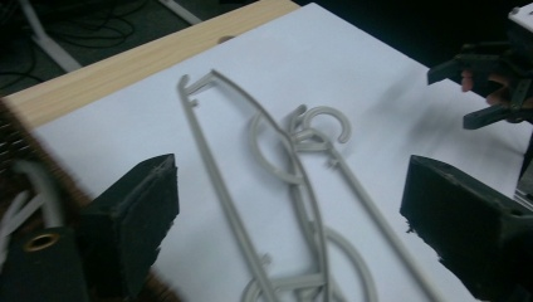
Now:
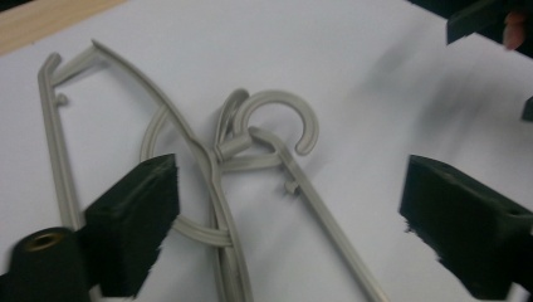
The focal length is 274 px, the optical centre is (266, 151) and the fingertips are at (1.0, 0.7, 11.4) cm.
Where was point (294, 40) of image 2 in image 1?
[332, 76]
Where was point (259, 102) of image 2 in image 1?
[315, 113]
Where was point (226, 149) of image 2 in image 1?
[299, 136]
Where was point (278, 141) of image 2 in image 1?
[325, 136]
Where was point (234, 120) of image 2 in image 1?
[303, 120]
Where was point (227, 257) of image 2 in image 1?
[300, 191]
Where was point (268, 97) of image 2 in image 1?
[321, 110]
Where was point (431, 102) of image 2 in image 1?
[420, 121]
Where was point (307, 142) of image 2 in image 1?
[345, 136]
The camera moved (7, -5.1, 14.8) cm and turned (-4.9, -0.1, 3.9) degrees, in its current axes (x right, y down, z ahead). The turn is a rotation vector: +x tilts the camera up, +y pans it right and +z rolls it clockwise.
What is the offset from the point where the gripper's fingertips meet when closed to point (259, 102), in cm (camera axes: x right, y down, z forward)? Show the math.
In image 1: (315, 113)
Lens distortion: small
Corrected for the turn = (315, 113) rotated by (4.9, 0.1, -3.9) degrees = (313, 85)
Disparity in x = 313 - 259 = 54 px
Pixels from centre = 313 - 266 = 47 px
Depth = (focal length * move right - pixels from centre * move ahead) / disparity = (274 * 7 - 47 * 14.8) / 54 = (1918 - 695.6) / 54 = 1222.4 / 54 = 22.6 cm
Right of the camera = (x - centre x) * depth / focal length = (259 - 266) * 22.6 / 274 = -0.6 cm
Down from the camera = (y - centre y) * depth / focal length = (102 - 151) * 22.6 / 274 = -4.0 cm
Offset = (right, down, depth) - fingertips = (-0.6, -4.0, 22.6) - (1.0, 0.7, 11.4) = (-1.6, -4.7, 11.2) cm
Between the fingers? no
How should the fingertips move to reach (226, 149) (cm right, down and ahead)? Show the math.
In image 1: (299, 136)
Lens distortion: small
Corrected for the turn = (299, 136) rotated by (4.9, 0.1, -3.9) degrees = (298, 110)
Disparity in x = 298 - 226 = 72 px
Pixels from centre = 298 - 266 = 32 px
Depth = (focal length * move right - pixels from centre * move ahead) / disparity = (274 * 7 - 32 * 14.8) / 72 = (1918 - 473.6) / 72 = 1444.4 / 72 = 20.1 cm
Right of the camera = (x - centre x) * depth / focal length = (226 - 266) * 20.1 / 274 = -2.9 cm
Down from the camera = (y - centre y) * depth / focal length = (149 - 151) * 20.1 / 274 = -0.1 cm
Offset = (right, down, depth) - fingertips = (-2.9, -0.1, 20.1) - (1.0, 0.7, 11.4) = (-3.9, -0.8, 8.7) cm
Between the fingers? no
